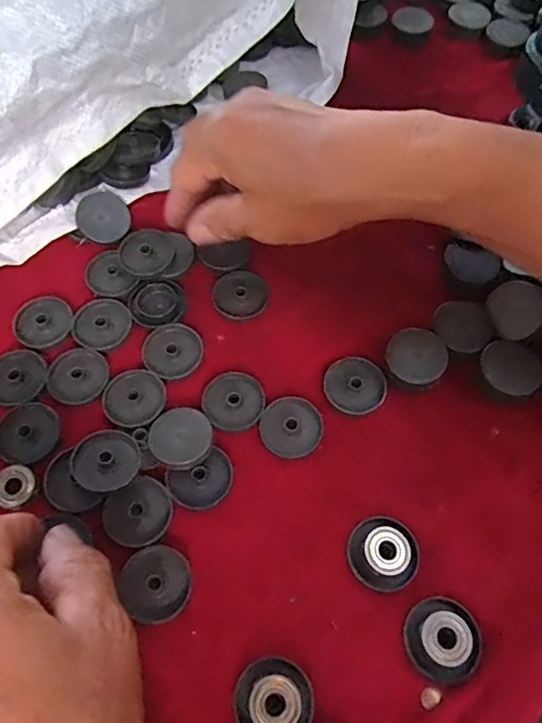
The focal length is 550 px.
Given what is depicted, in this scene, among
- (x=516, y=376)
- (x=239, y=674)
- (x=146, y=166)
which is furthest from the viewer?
(x=146, y=166)

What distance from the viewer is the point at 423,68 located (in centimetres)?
41.9

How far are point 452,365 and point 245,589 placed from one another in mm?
159

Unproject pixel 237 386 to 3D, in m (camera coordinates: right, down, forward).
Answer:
(-0.019, 0.014, 0.305)

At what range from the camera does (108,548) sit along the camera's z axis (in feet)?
0.871

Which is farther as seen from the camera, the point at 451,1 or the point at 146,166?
the point at 451,1

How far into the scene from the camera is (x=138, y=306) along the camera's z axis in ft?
1.072

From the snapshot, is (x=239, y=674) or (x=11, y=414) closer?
(x=239, y=674)

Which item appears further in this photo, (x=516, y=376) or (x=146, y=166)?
(x=146, y=166)

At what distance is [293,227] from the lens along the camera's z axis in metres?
0.257

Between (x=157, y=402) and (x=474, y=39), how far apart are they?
1.227ft

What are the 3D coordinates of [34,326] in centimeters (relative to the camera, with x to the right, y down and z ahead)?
(-13.7, -2.0, 31.9)

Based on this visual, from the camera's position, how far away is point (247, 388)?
305 mm

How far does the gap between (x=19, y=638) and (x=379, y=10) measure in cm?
47.7

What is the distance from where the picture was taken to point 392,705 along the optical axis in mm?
242

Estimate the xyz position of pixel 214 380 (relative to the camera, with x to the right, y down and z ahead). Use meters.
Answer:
(-0.032, 0.011, 0.306)

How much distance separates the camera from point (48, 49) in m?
0.276

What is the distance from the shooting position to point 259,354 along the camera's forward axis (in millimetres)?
316

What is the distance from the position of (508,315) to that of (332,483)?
0.137 m

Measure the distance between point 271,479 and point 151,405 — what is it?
0.076 m

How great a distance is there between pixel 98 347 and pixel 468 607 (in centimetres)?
23.4

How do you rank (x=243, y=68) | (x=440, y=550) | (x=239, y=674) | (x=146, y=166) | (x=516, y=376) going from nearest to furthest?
(x=239, y=674)
(x=440, y=550)
(x=516, y=376)
(x=146, y=166)
(x=243, y=68)

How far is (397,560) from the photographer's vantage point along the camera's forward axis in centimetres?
25.9
